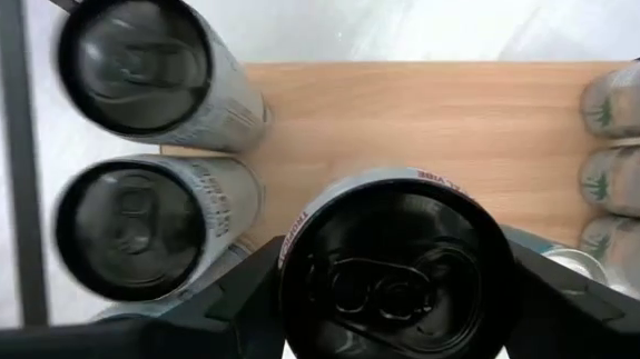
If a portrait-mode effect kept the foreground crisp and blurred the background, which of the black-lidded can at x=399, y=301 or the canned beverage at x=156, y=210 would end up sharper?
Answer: the black-lidded can
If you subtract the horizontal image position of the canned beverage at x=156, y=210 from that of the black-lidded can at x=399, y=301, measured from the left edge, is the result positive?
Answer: yes
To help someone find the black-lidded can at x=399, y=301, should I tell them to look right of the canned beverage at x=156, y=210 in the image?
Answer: yes
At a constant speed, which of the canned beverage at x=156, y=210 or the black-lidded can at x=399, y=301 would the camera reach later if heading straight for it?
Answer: the canned beverage
